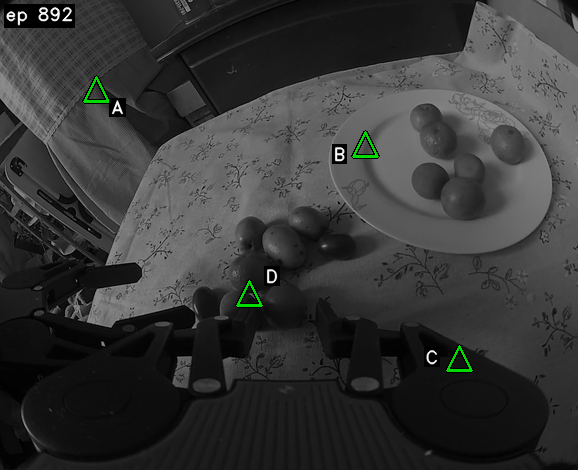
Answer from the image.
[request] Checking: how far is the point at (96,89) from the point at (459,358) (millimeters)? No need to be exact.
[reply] 666
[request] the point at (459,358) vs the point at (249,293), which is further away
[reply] point at (249,293)
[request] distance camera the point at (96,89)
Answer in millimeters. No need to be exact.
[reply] 397
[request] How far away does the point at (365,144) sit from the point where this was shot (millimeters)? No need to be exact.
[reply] 231
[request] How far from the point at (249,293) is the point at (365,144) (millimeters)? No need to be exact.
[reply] 167
